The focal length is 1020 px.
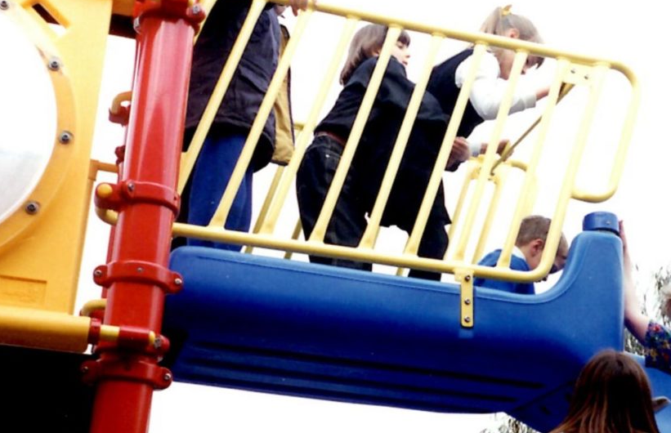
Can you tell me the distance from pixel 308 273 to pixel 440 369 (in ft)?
1.54

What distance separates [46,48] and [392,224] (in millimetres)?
1401

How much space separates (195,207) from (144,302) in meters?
0.64

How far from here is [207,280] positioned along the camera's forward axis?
8.49ft

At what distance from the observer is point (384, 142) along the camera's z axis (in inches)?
126

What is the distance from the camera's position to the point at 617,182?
2.98 metres

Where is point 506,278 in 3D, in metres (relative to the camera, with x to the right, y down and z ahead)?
(0.48, 0.17, 2.83)

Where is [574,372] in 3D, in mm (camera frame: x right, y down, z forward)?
(662, 432, 2812)

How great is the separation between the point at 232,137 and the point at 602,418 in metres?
1.26

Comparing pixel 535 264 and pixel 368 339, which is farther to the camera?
pixel 535 264

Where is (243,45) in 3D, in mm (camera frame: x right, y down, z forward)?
(-252, -467, 2795)

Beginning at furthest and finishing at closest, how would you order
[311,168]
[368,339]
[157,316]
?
[311,168] > [368,339] > [157,316]

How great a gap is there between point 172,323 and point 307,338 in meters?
0.35

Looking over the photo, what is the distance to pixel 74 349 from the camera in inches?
82.7

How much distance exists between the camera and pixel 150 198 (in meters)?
2.27

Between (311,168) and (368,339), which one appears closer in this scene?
(368,339)

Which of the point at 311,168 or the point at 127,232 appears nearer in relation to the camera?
the point at 127,232

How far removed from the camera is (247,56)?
3.02 meters

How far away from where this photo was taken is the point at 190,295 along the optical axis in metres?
2.57

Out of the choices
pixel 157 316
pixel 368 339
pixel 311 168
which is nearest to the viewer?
pixel 157 316

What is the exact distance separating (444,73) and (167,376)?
4.91ft

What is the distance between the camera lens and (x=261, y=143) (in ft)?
10.0

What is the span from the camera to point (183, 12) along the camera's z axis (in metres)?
2.45
